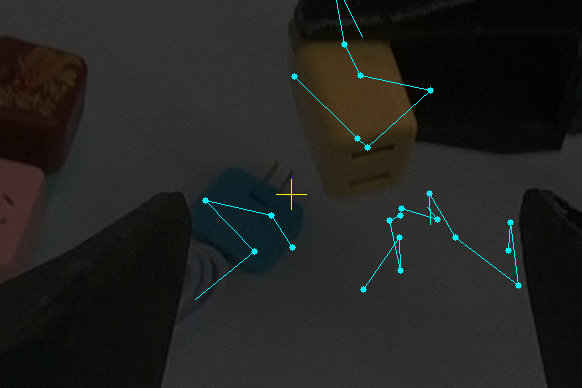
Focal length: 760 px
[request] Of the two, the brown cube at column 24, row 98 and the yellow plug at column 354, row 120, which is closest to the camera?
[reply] yellow plug
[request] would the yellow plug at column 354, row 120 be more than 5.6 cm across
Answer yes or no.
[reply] No.
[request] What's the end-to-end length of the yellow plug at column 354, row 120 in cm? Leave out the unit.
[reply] 4.4
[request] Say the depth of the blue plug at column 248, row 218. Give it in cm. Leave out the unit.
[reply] 47.6
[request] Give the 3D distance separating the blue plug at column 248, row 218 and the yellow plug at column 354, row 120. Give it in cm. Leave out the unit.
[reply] 28.9
